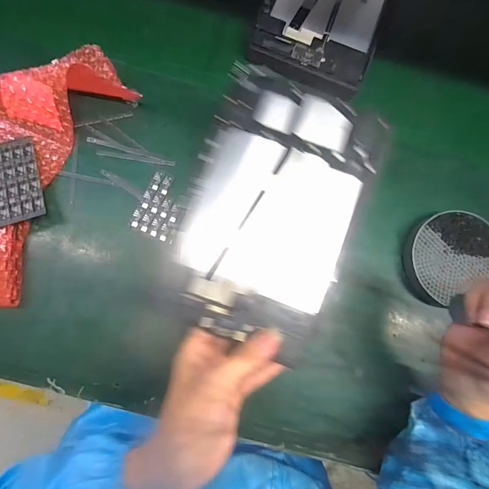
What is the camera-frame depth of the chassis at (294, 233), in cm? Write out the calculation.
Opposite edges: (316, 93), (221, 337)
Real span across the view: about 24.1 cm
Span in the image = sqrt((316 - 221)^2 + (337 - 93)^2) = 262 px
Focal length: about 300 px
Distance from the camera = focal length * real span / span in the image = 300 * 24.1 / 262 = 27.6 cm
